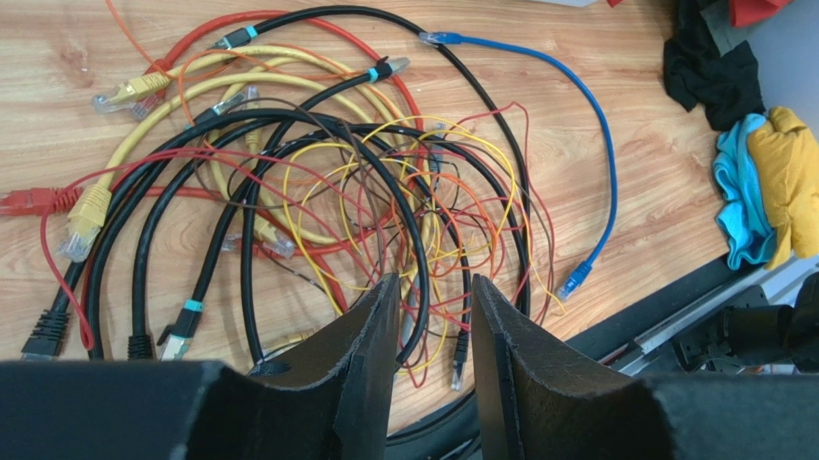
After mirroring the image left-to-right, is the red plug at (22, 202) on the right or left side?
Right.
Splitting the photo down the middle, which half would be wrong to throw away if the yellow plug at (88, 212) is needed, left or right?
Left.
